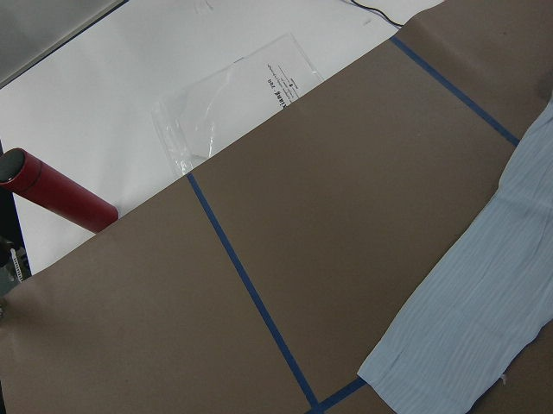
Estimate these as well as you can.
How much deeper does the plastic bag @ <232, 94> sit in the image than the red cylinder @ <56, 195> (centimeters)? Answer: 17.9
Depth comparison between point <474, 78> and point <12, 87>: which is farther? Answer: point <12, 87>
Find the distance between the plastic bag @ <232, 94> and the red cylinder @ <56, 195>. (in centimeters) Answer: 39.0
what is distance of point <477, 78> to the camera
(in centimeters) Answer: 58.1
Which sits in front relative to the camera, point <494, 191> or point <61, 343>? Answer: point <494, 191>
